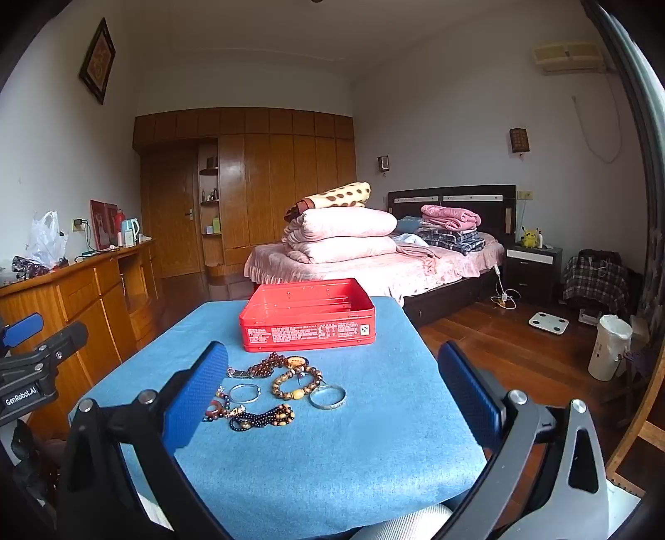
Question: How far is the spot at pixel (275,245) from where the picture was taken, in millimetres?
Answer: Close to 2441 millimetres.

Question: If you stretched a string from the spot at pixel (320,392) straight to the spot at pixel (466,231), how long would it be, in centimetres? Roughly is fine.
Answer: They're about 184 centimetres apart.

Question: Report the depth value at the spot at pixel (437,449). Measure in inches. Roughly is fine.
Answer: Depth: 8 inches.

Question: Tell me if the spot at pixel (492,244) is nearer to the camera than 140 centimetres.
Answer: no

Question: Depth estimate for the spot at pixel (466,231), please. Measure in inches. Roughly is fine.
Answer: Roughly 69 inches from the viewpoint.

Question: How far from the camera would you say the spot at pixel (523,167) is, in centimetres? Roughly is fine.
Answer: About 181 centimetres.

